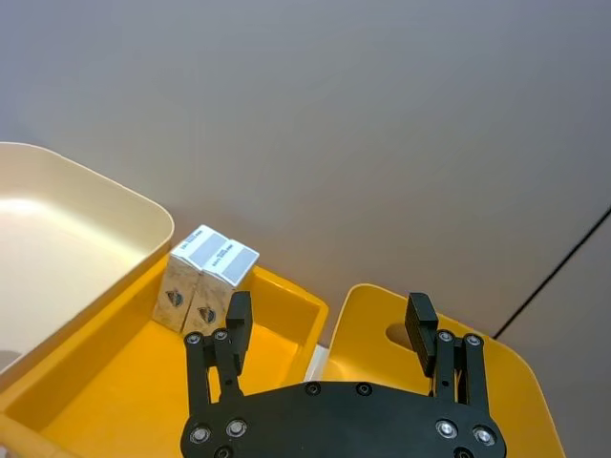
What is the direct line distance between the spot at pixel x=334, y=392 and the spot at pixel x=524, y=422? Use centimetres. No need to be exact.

32

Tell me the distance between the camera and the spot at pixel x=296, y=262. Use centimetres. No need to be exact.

42

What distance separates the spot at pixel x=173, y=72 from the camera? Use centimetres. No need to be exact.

36

